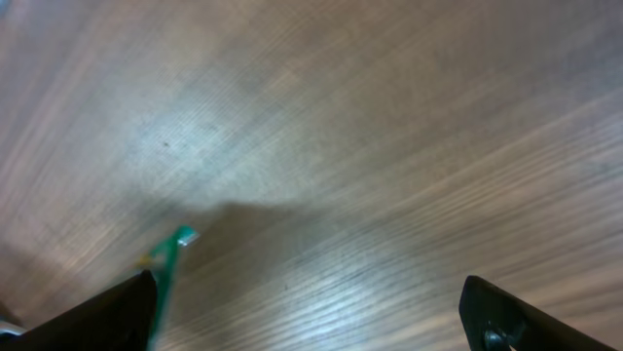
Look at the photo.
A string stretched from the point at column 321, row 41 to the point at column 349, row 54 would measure two centimetres.
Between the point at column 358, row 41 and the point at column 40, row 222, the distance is forty-three centimetres.
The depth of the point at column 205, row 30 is twenty-four centimetres.
